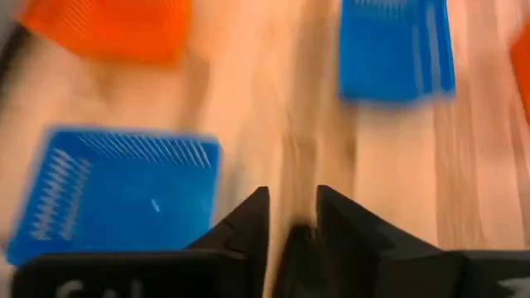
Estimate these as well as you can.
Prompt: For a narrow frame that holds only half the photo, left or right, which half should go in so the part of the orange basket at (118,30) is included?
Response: left

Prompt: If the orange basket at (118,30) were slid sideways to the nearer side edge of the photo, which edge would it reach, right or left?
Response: left

